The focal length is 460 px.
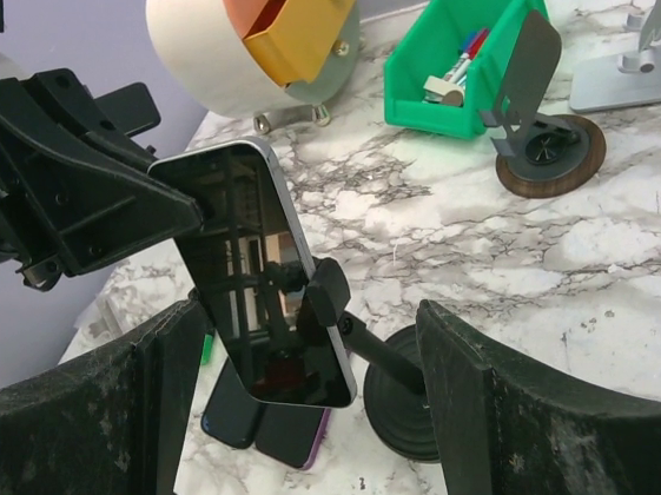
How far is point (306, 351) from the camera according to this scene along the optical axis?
0.231m

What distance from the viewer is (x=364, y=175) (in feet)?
1.835

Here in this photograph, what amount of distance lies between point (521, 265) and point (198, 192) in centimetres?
29.3

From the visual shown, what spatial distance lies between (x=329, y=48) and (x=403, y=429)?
43.4cm

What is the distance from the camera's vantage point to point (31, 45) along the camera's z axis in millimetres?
716

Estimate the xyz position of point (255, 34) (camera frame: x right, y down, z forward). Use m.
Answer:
(-0.084, -0.236, 0.511)

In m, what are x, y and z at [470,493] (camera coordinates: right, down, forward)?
(0.029, 0.050, 0.093)

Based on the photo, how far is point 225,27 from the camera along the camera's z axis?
20.27 inches

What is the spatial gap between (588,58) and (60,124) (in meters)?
0.479

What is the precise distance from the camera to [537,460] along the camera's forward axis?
6.3 cm

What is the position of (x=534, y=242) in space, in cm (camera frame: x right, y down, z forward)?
(17.5, -0.4, 39.7)

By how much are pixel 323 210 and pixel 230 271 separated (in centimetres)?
35.3

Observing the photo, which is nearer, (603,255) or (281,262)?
(281,262)

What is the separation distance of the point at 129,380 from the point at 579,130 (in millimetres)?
438

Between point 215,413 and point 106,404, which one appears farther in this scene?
point 215,413

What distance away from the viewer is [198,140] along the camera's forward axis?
2.834 feet

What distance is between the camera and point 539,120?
39.3 centimetres

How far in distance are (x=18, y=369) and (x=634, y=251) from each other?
2.827 ft

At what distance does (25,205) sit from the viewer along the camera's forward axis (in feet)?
0.751

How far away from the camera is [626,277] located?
0.343 meters

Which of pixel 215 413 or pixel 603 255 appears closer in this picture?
pixel 603 255

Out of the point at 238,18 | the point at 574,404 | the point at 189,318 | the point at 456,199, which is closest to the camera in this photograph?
the point at 574,404

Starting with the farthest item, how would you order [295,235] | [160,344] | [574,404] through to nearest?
[295,235], [160,344], [574,404]
